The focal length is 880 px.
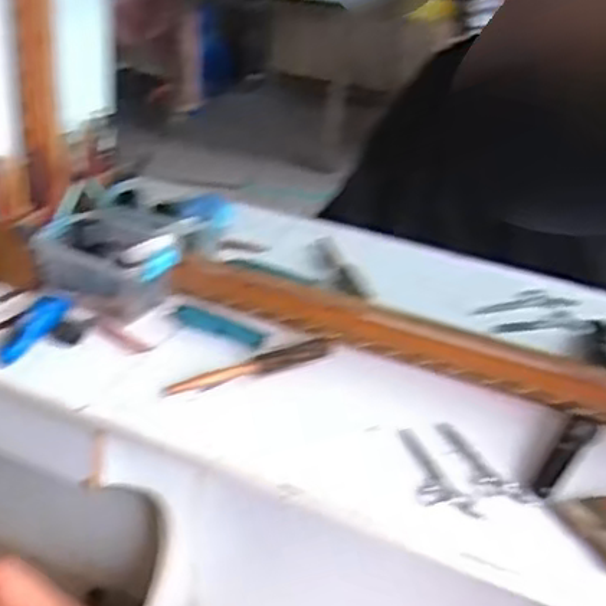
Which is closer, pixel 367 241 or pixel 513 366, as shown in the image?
pixel 513 366

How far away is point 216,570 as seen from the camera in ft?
5.404

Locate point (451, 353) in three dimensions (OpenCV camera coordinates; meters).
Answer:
(0.204, 0.072, 1.256)

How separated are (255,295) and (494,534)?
52.4 centimetres

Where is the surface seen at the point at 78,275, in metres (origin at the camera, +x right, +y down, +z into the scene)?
(-0.328, -0.041, 1.271)

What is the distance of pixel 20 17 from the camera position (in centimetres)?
127.5

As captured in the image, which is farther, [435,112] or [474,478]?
[435,112]

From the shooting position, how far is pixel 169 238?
135.2cm

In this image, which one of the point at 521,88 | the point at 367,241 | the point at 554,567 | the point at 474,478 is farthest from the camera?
the point at 521,88

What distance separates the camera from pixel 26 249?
1.326 meters

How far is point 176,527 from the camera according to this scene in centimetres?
162.8

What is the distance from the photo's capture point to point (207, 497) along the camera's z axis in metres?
1.603

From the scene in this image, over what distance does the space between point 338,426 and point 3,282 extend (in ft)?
1.903

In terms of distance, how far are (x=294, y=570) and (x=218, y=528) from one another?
0.527 ft

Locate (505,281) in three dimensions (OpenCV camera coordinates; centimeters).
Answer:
(33.3, -3.3, 152.7)

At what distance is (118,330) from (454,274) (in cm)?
58.6

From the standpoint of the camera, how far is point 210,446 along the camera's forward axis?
1065mm

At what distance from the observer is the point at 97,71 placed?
1.514 metres

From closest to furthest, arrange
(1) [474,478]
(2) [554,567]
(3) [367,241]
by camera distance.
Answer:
(2) [554,567]
(1) [474,478]
(3) [367,241]

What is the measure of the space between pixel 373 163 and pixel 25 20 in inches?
39.00

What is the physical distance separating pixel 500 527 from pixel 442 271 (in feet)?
2.013

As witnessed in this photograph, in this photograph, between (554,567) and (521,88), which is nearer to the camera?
(554,567)

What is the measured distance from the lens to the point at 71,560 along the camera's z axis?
1684 mm
